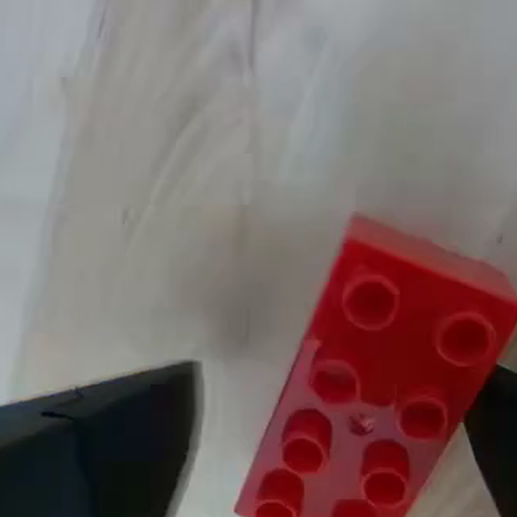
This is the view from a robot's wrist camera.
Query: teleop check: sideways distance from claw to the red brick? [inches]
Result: Relative to the jaws, the side-to-side position of the red brick is 0.3 inches right.
